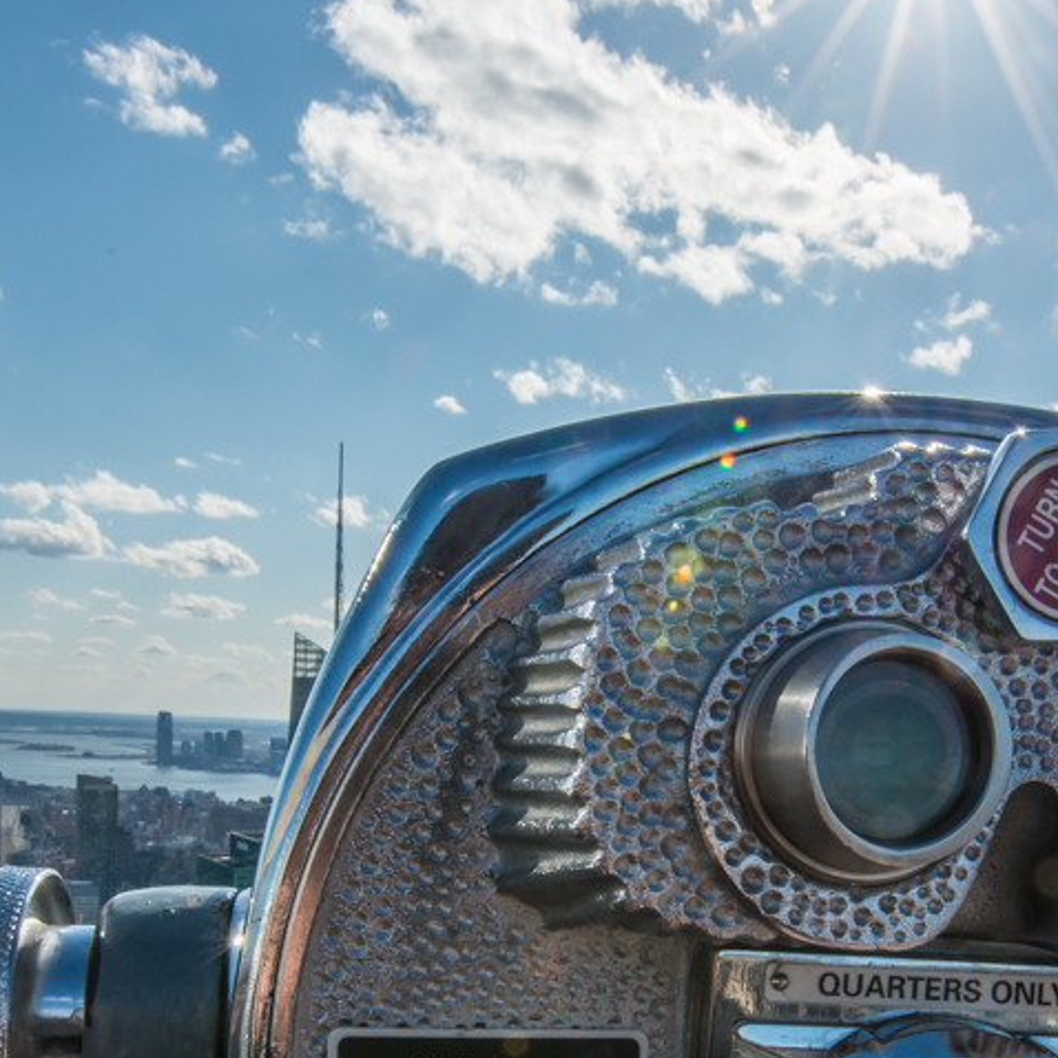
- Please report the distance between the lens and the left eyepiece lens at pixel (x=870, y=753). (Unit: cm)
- Measured from the camera, the left eyepiece lens at pixel (x=870, y=753) is 30.2 centimeters away.
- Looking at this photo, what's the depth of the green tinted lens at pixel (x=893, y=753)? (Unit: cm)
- The distance between the camera and the green tinted lens at pixel (x=893, y=753) comes out to 30.4 centimeters.
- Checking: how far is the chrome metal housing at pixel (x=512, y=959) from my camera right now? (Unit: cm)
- Relative to the camera, the chrome metal housing at pixel (x=512, y=959) sits at a depth of 31.8 centimeters.
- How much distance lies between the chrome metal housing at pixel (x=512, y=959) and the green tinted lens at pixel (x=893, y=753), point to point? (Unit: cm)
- The Euclidean distance from the chrome metal housing at pixel (x=512, y=959) to the green tinted lens at pixel (x=893, y=753) measures 8.2 centimeters.
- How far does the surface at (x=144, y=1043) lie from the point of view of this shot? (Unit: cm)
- Relative to the camera, the surface at (x=144, y=1043) sits at a depth of 34.9 centimeters.
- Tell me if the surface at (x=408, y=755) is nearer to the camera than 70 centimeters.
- Yep.
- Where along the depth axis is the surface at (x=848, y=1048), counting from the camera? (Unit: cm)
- From the lens, the surface at (x=848, y=1048) is about 31.2 centimeters away.
